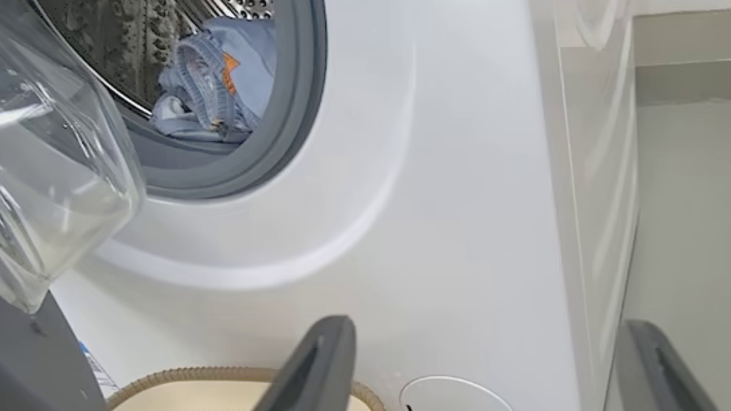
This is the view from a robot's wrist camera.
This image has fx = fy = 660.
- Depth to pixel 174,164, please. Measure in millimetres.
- 532 mm.
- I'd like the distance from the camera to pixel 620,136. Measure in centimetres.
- 59.5 cm.
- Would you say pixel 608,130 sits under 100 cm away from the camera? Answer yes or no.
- Yes.
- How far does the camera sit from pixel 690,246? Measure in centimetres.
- 70.7 cm.
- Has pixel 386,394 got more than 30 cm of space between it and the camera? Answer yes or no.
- Yes.
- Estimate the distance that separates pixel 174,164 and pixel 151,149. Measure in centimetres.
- 3.2 cm.
